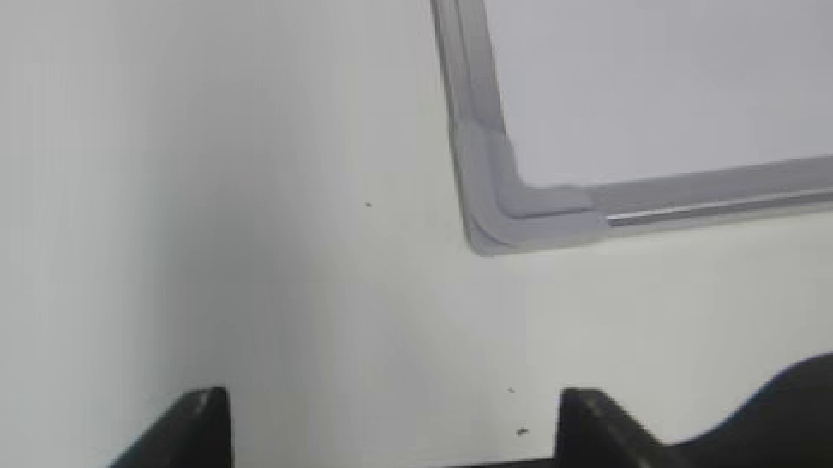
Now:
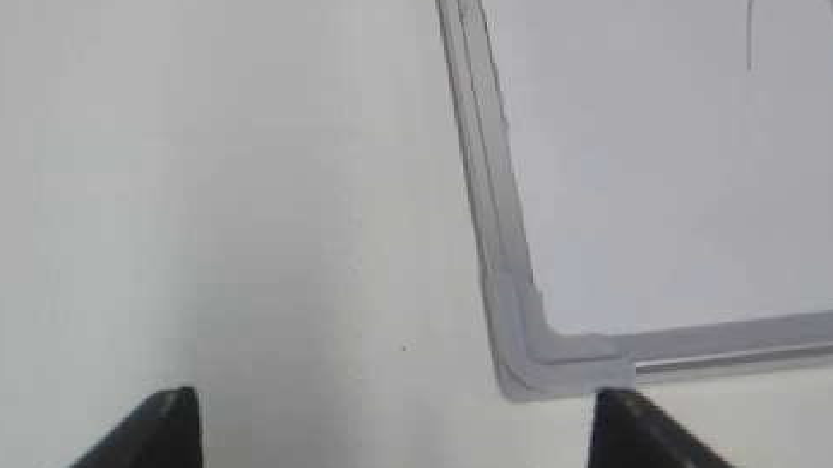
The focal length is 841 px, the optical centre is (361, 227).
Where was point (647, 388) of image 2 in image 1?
[621, 241]
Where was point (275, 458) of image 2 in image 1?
[240, 320]
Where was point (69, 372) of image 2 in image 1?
[19, 237]
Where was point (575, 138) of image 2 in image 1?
out of view
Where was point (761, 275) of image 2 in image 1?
[742, 118]
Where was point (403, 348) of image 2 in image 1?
[369, 205]
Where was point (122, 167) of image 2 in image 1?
[56, 11]
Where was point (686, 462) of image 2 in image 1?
on the gripper
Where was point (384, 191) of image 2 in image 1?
[346, 35]
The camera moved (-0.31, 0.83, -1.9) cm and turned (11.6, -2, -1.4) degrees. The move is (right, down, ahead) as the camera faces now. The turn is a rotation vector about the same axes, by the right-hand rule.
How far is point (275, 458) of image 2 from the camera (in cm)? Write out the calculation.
Match in image 1: (240, 320)
Lens distortion: small
Corrected for the turn = (240, 320) rotated by (-11.6, 2, 1.4) degrees = (261, 495)
Parallax in y = 495 - 458 = 37 px
Pixels from centre = 495 - 227 = 268 px
Depth = (focal length × move down - pixels from centre × move ahead) / parallax = (841 × 0.83 - 268 × (-1.9)) / 37 = (698.03 - (-509.2)) / 37 = 1207.23 / 37 = 32.6 cm
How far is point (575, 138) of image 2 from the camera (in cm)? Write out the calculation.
Match in image 1: out of view, so can't triangulate
Estimated depth ≈ 36.1 cm
